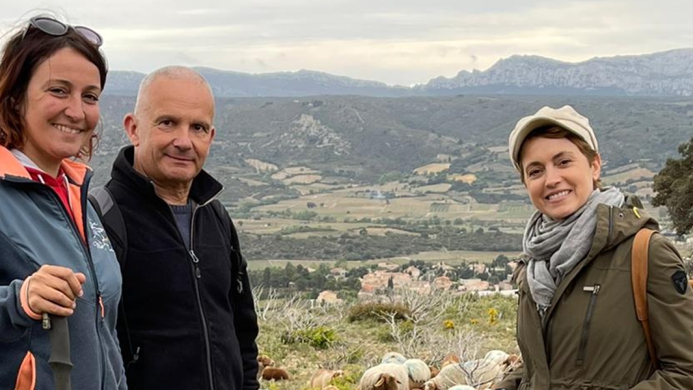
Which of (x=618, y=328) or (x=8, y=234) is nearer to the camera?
(x=8, y=234)

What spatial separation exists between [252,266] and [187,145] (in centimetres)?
3942

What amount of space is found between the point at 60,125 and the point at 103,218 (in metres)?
0.46

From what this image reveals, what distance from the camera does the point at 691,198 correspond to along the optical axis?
20.2 metres

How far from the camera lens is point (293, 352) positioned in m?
9.16

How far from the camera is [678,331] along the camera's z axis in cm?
245

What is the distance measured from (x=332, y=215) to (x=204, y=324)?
75.0 meters

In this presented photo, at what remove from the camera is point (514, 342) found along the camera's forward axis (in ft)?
30.7

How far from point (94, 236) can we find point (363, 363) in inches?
253

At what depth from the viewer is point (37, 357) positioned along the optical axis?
2088mm

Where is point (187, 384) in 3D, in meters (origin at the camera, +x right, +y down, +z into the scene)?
(-0.55, 0.66, 2.78)

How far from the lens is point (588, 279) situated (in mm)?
2578

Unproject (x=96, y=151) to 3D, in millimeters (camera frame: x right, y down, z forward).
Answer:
(-884, -155, 2820)

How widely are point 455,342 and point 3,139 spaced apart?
6.56 meters

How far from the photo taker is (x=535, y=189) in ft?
9.12

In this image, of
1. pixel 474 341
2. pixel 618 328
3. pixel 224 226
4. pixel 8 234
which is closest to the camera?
pixel 8 234

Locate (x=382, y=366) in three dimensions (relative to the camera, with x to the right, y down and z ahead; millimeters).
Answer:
(269, 1294, 6035)

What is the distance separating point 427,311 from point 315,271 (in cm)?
2250

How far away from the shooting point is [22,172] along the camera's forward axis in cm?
215

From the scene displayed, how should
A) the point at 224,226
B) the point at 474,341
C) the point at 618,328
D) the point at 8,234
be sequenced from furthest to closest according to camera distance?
the point at 474,341
the point at 224,226
the point at 618,328
the point at 8,234

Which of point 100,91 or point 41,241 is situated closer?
point 41,241

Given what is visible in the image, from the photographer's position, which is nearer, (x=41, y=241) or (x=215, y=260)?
(x=41, y=241)

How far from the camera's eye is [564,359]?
2.61 metres
